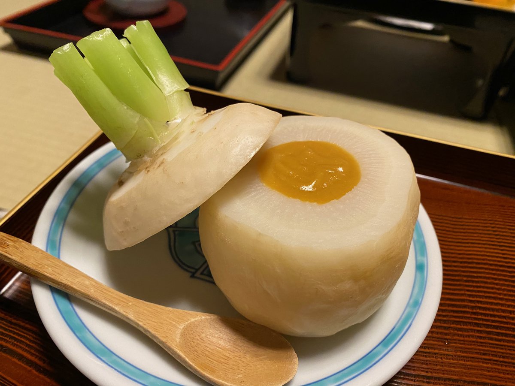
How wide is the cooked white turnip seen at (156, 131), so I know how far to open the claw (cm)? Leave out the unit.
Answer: 7.6
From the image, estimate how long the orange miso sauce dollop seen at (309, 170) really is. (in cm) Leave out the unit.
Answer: 3.8
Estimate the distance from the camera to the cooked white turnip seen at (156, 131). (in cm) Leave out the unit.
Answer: 20.9
